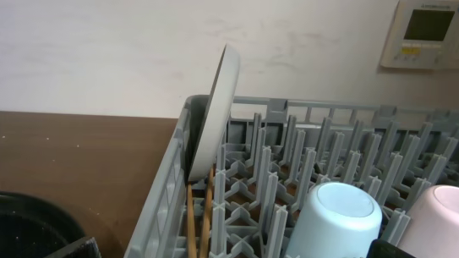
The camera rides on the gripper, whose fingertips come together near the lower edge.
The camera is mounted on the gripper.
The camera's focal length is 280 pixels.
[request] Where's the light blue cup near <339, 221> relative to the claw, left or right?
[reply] right
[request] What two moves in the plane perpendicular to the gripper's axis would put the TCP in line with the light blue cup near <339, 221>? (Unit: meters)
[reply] right: 0.081 m, down: 0.060 m
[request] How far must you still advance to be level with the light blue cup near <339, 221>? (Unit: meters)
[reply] 0.092 m
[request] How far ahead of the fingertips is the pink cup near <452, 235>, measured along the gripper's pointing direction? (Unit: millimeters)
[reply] 97 mm
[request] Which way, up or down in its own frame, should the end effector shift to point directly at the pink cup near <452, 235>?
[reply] down
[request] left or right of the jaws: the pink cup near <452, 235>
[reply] right
